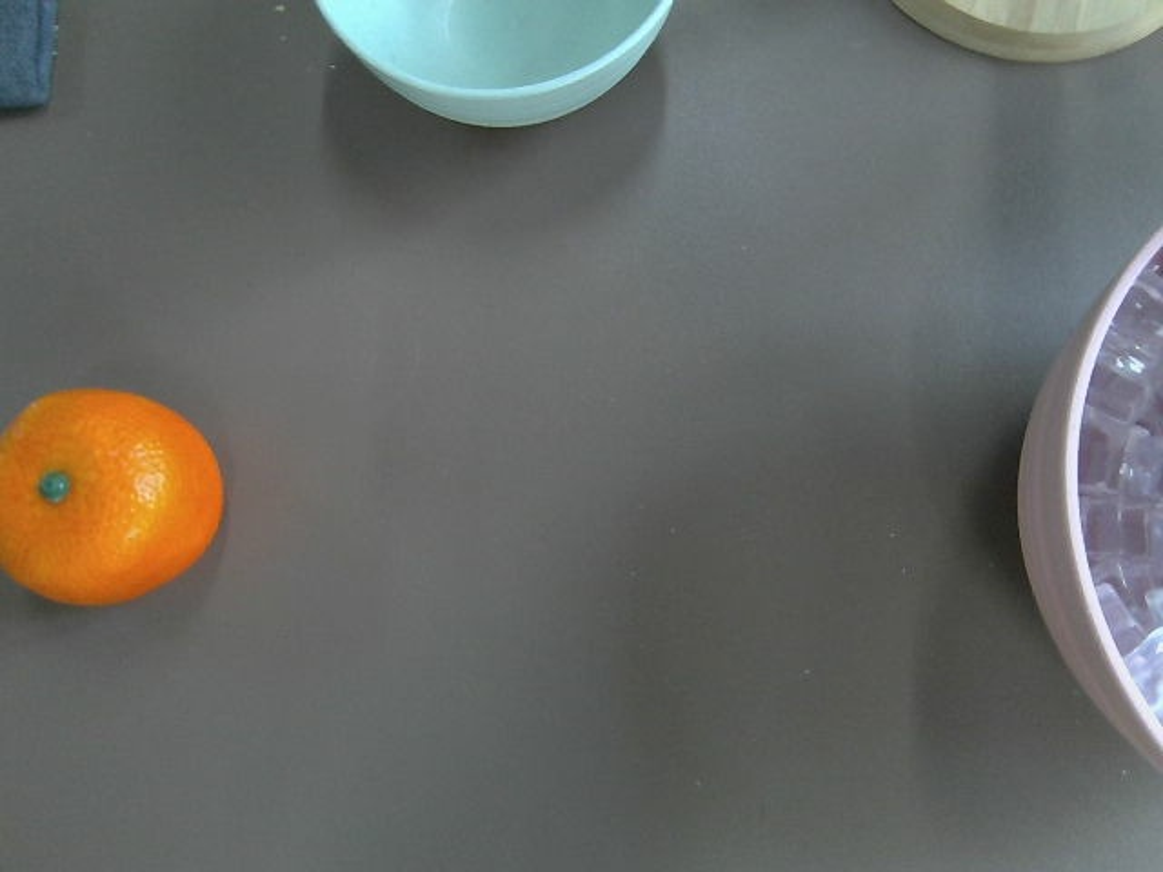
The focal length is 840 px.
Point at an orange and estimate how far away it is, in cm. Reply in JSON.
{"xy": [109, 496], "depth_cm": 26.0}
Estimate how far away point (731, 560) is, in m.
0.303
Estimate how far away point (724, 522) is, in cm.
30.5
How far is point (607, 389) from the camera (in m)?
0.315
